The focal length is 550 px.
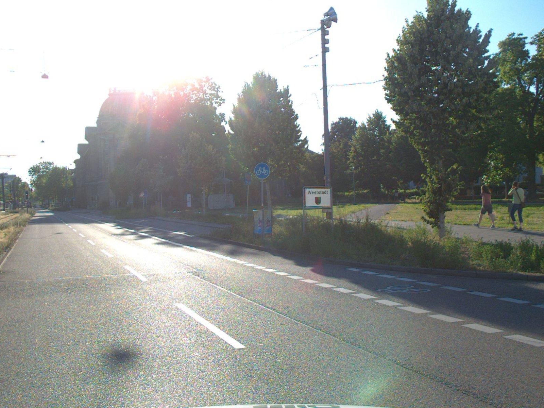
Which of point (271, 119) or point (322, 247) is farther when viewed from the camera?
point (271, 119)

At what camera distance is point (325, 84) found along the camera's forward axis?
112 feet

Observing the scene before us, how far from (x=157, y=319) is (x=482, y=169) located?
61.5m

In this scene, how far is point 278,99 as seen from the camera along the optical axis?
28713 mm

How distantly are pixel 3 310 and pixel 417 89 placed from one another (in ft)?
39.3

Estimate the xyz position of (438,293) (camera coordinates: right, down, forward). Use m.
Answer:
(2.85, 1.46, 9.46)

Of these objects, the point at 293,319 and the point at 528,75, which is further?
the point at 528,75

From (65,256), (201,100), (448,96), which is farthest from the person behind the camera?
(201,100)

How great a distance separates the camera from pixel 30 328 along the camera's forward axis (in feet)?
23.3

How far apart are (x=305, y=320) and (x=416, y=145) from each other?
34.2 feet

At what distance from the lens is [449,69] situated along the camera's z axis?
15081mm

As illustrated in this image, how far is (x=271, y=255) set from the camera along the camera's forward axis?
17.4 metres

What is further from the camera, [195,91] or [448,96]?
[195,91]

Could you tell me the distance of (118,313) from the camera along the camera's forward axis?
807 cm

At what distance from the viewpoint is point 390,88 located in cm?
1658

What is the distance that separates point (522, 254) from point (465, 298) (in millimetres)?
4397

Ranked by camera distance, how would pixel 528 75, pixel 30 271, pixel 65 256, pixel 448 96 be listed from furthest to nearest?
1. pixel 528 75
2. pixel 65 256
3. pixel 448 96
4. pixel 30 271

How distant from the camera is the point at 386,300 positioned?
8986 mm

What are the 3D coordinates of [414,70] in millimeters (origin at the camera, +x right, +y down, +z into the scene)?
(3976, -3535, 15305)

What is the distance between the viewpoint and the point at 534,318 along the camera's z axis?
7434 millimetres

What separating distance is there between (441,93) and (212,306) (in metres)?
9.96

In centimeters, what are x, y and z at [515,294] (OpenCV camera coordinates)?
(416, 147, 939)

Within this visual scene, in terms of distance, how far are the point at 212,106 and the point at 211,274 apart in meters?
68.6
